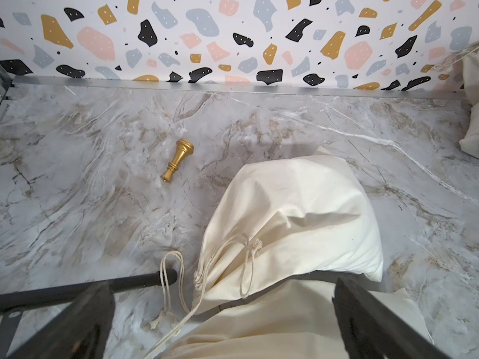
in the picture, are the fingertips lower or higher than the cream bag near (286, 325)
The fingertips are higher in the picture.
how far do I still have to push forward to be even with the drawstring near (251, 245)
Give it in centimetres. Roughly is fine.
Moving straight along its axis, the tool tip reaches the level of the drawstring near (251, 245) after 12 centimetres.
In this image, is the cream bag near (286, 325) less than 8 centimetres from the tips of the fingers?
No.
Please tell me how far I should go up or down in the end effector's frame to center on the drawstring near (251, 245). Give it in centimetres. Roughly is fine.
The gripper's vertical error to the drawstring near (251, 245), expressed in its own frame, is 9 centimetres down.
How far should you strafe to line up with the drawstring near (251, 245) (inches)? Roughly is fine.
Taken left-right from the claw, the drawstring near (251, 245) is located 1 inch to the right.
